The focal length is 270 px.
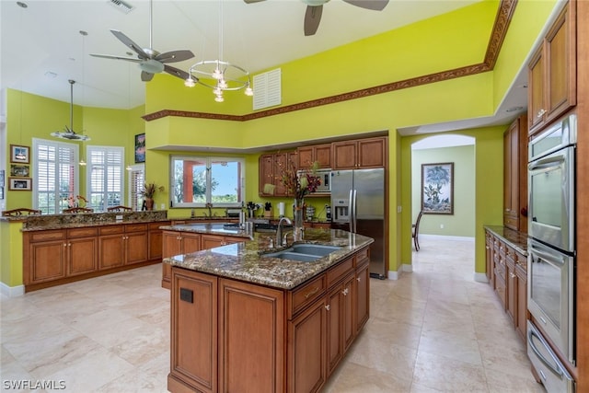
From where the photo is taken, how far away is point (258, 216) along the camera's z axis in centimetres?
650

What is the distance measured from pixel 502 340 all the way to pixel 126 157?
30.8 feet

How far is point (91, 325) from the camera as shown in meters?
2.93

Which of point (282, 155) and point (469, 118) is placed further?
point (282, 155)

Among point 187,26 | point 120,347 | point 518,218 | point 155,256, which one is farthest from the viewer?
point 155,256

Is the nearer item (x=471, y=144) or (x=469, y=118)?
(x=469, y=118)

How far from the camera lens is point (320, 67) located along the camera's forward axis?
17.6 ft

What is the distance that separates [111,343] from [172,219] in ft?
11.7

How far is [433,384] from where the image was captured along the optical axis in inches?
79.4

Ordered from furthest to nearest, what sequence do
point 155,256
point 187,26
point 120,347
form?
point 155,256 > point 187,26 > point 120,347

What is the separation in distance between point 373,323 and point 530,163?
6.95 ft

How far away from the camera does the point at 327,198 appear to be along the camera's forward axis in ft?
18.6

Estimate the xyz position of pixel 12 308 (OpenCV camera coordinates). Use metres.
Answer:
(-3.54, 1.41, 3.37)

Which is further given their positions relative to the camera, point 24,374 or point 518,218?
point 518,218

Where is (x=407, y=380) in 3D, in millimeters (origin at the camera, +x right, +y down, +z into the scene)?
(862, 1407, 2057)

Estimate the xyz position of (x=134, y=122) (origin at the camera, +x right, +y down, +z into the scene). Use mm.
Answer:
(-4810, -2218, 8102)

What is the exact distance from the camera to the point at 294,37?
15.9 ft

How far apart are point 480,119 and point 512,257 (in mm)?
2166

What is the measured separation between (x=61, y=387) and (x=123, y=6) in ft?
15.3

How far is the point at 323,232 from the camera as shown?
131 inches

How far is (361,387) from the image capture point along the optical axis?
6.44ft

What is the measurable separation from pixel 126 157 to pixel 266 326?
8513 millimetres

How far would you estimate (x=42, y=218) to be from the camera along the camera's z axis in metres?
4.12
